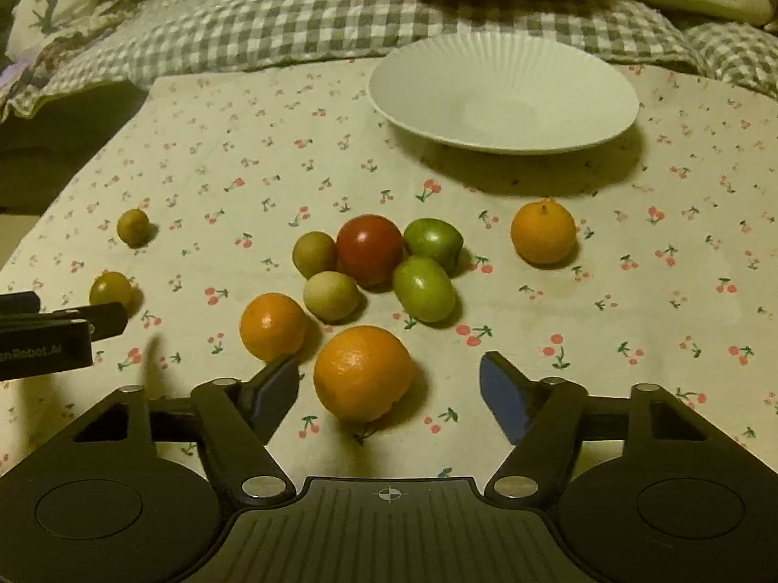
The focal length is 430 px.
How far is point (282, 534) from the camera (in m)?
0.05
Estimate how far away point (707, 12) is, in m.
0.42
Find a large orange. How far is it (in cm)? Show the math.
Location: (363, 373)
Opposite edges: (328, 342), (394, 404)
Size in pixels = √((394 − 328)² + (404 − 342)²) = 91 px
True size ≈ 3.8 cm
Depth = focal length × true size / size in pixels = 430 × 3.8 / 91 = 18.0 cm
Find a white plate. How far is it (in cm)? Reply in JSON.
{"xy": [558, 91], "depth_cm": 33.4}
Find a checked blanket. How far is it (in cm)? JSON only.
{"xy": [287, 16], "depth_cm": 45.0}
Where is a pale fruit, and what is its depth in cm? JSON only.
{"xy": [331, 296], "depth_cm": 21.0}
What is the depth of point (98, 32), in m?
0.71
